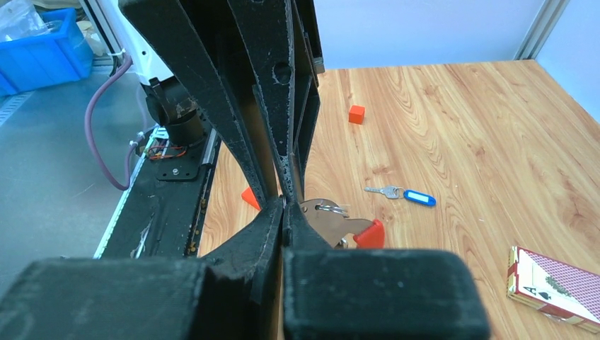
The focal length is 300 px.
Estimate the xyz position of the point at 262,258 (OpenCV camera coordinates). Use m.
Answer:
(-0.009, 0.023, 0.078)

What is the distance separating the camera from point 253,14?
0.354 feet

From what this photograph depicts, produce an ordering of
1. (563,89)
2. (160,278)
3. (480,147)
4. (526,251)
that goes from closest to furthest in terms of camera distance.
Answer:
(160,278), (526,251), (480,147), (563,89)

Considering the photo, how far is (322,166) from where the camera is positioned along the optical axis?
52.4 cm

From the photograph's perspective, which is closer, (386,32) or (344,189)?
(344,189)

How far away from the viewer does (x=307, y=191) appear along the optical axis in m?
0.49

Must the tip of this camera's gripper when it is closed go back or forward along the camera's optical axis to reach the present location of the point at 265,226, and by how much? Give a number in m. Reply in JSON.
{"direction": "back", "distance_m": 0.043}

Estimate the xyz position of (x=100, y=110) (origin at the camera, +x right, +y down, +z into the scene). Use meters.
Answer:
(-0.426, -0.125, 0.653)

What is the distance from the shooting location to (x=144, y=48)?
42.7 cm

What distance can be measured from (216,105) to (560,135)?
0.66 metres

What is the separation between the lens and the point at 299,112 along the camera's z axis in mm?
159

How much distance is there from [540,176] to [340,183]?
1.067 feet

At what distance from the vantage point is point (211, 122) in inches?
5.41

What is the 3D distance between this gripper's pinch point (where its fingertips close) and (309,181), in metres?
0.35

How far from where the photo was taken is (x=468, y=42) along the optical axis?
0.74 meters

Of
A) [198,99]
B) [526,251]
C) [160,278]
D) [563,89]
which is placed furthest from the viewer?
[563,89]

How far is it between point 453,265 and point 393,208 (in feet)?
1.48

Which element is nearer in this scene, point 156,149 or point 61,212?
point 61,212

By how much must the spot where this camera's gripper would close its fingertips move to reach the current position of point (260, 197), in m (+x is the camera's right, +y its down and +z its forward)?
(-0.012, -0.004, 0.002)

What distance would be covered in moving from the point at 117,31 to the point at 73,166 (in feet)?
0.85

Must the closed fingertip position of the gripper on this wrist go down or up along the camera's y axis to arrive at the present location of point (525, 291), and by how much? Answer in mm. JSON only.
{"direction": "down", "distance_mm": 126}

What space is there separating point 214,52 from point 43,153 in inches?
25.06

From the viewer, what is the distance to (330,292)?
31 millimetres

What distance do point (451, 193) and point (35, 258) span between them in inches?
24.49

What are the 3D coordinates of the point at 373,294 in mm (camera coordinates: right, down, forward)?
(8, 13, 31)

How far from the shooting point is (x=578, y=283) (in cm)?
35.5

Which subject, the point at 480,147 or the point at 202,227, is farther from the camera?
the point at 480,147
